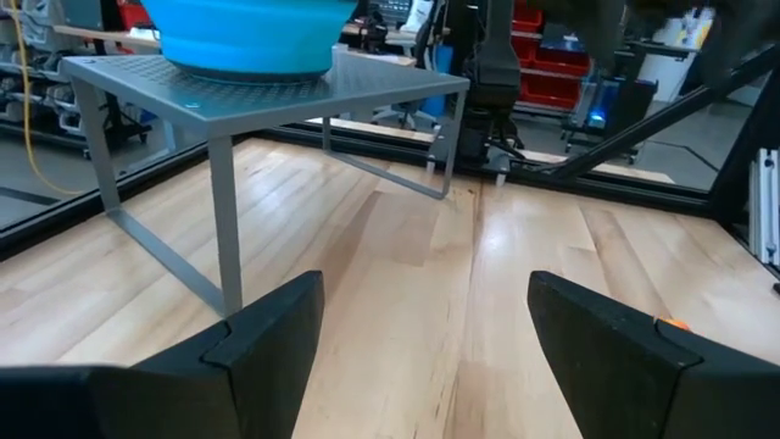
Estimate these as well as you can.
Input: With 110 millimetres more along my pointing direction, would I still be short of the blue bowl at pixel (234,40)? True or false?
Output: true
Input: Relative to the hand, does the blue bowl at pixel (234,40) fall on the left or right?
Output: I'd say left.
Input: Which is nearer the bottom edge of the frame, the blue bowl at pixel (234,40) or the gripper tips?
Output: The gripper tips are nearer the bottom of the frame than the blue bowl at pixel (234,40).
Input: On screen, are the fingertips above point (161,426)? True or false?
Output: True.
